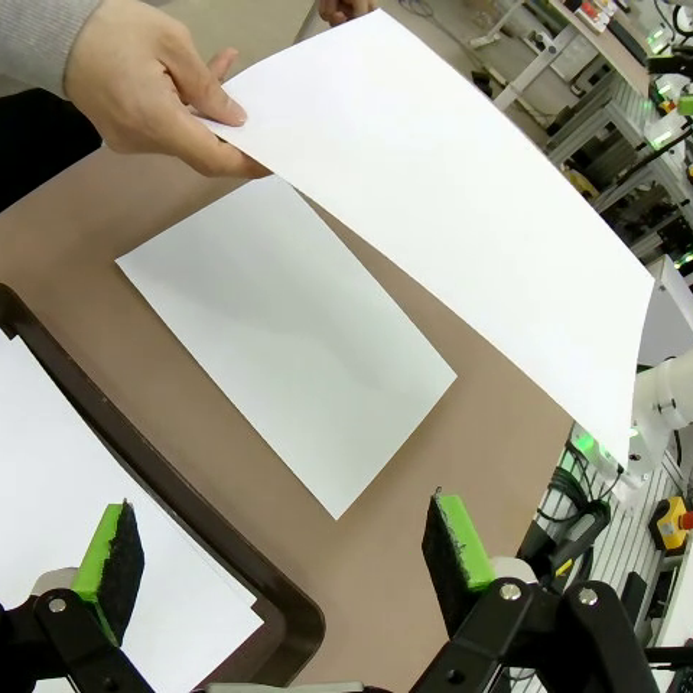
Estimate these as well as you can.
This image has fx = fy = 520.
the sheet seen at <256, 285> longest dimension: 294 mm
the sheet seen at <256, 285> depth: 481 mm
